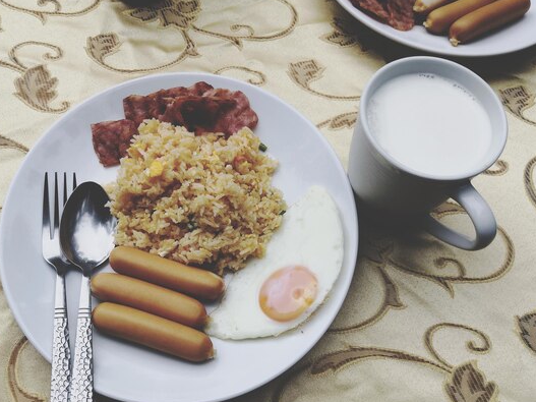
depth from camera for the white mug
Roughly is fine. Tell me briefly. Looks like 0.52 metres.
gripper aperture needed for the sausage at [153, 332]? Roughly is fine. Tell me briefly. It's about 0.02 metres across.
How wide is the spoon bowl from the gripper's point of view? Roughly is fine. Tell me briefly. roughly 0.04 metres
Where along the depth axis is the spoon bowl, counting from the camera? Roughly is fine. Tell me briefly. About 0.58 metres from the camera.
